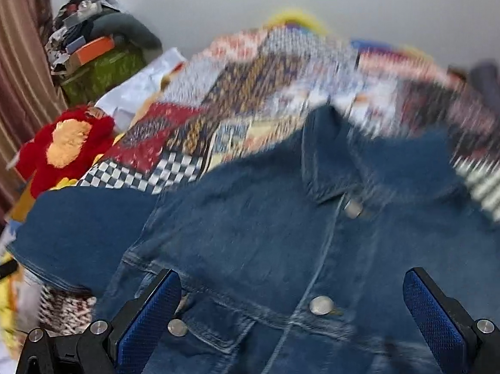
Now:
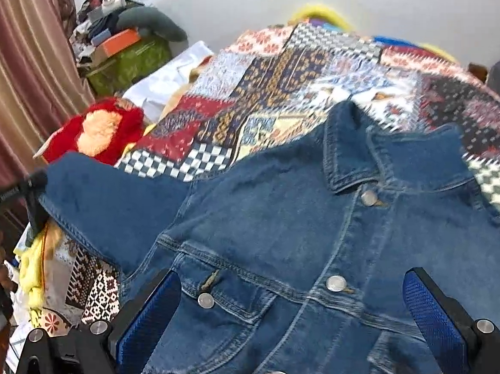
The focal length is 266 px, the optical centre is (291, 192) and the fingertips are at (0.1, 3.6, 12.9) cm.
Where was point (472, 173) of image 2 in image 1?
[460, 178]
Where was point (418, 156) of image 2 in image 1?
[404, 161]
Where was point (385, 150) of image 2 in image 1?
[368, 156]
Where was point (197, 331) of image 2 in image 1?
[169, 362]
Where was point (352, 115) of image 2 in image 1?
[331, 119]
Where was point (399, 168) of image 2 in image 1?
[384, 175]
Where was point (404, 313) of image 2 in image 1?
[399, 332]
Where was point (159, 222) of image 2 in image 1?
[125, 239]
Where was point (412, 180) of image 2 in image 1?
[398, 187]
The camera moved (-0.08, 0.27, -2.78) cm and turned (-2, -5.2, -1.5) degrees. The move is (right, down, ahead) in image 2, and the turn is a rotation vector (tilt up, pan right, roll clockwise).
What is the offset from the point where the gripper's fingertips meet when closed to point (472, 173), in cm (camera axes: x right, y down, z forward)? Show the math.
Same point in image 1: (460, 178)
Lens distortion: too large to triangulate
Depth by eye ≈ 25.1 cm
Right of the camera ≈ 20.6 cm
Down from the camera ≈ -2.2 cm
Offset = (right, down, depth) - fingertips = (20.6, -2.2, 25.1) - (0.1, 3.6, 12.9) = (20.5, -5.8, 12.2) cm
If I closed now, would that point be between the fingertips? no
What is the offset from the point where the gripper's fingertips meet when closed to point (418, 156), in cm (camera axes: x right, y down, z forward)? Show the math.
Same point in image 1: (404, 161)
Lens distortion: too large to triangulate
Depth by eye ≈ 28.1 cm
Right of the camera ≈ 14.7 cm
Down from the camera ≈ -4.1 cm
Offset = (right, down, depth) - fingertips = (14.7, -4.1, 28.1) - (0.1, 3.6, 12.9) = (14.6, -7.7, 15.2) cm
If I closed now, would that point be between the fingertips? no
